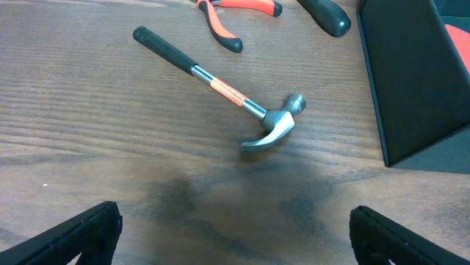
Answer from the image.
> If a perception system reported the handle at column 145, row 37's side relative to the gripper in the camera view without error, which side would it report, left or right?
left
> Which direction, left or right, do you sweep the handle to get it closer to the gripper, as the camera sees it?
right
